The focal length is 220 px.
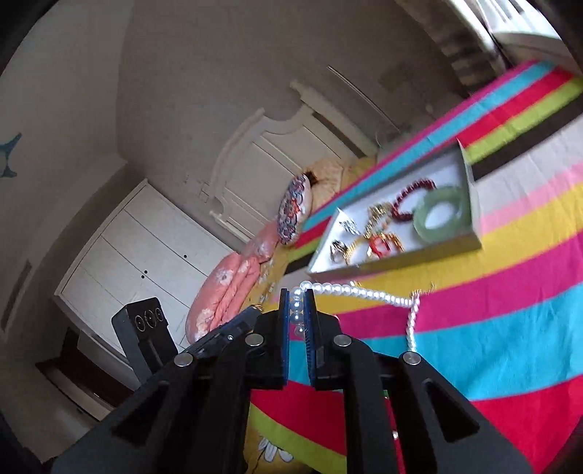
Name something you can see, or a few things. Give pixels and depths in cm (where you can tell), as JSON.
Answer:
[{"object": "tray", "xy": [394, 261], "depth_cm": 23.7}, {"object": "white pearl necklace", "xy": [364, 292]}]

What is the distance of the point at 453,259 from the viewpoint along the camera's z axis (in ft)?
0.615

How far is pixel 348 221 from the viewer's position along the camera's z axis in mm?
411

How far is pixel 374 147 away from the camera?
3.462ft

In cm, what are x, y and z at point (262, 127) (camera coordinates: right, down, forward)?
(-18.2, -68.2, 121.4)

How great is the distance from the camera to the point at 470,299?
0.146 m

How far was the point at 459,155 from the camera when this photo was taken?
23.8cm

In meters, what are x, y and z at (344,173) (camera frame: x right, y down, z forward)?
(0.276, -0.362, 1.141)

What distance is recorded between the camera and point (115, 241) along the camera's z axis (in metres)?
1.821

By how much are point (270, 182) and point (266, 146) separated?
11.23 inches

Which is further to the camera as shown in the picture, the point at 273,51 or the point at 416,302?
the point at 273,51

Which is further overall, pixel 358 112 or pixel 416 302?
pixel 358 112

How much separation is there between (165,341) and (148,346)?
0.045 meters

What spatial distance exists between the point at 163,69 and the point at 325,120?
1259 millimetres

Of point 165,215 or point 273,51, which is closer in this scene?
point 273,51

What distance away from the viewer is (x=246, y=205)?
182.4 centimetres

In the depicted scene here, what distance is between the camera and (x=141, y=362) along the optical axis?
156mm

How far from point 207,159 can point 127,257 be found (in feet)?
4.340
